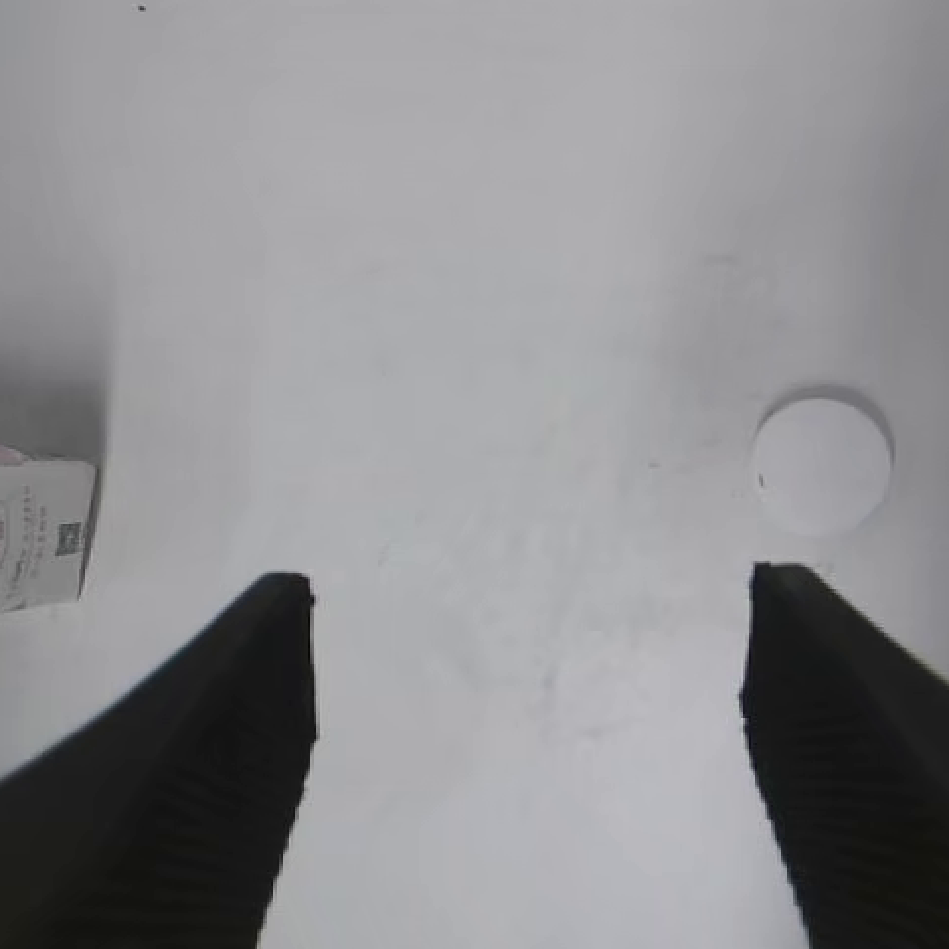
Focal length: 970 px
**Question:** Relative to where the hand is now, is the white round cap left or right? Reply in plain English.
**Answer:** Should be right.

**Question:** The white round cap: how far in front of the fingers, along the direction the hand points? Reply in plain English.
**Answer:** 15.0 cm forward.

